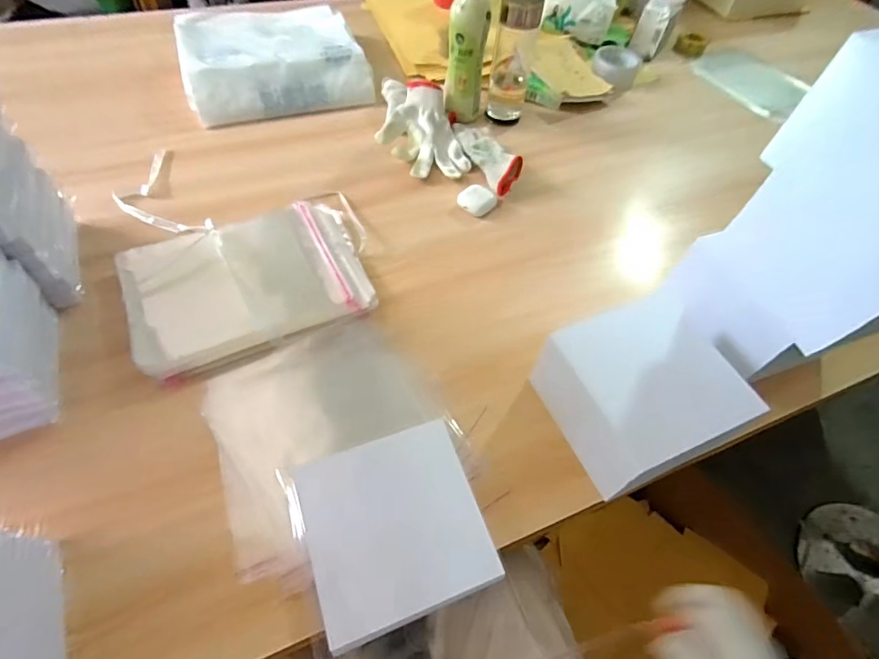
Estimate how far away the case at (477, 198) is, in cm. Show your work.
Endpoints: (463, 189), (491, 211)
Physical size ≈ 5.2 cm
Size in pixels = sqrt((491 - 463)^2 + (211 - 189)^2) = 36 px
Focal length ≈ 470 px
Distance = focal length * physical size / size in pixels = 470 * 5.2 / 36 = 67.9 cm
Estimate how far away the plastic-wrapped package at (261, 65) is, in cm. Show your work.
Endpoints: (180, 74), (362, 48)
Physical size ≈ 34.0 cm
Size in pixels = sqrt((362 - 180)^2 + (74 - 48)^2) = 184 px
Distance = focal length * physical size / size in pixels = 470 * 34.0 / 184 = 86.8 cm
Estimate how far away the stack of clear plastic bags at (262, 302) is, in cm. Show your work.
Endpoints: (127, 320), (358, 255)
Physical size ≈ 28.8 cm
Size in pixels = sqrt((358 - 127)^2 + (320 - 255)^2) = 240 px
Distance = focal length * physical size / size in pixels = 470 * 28.8 / 240 = 56.4 cm
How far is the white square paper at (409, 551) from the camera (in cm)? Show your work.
Endpoints: (310, 565), (475, 497)
Physical size ≈ 16.1 cm
Size in pixels = sqrt((475 - 310)^2 + (565 - 497)^2) = 178 px
Distance = focal length * physical size / size in pixels = 470 * 16.1 / 178 = 42.5 cm
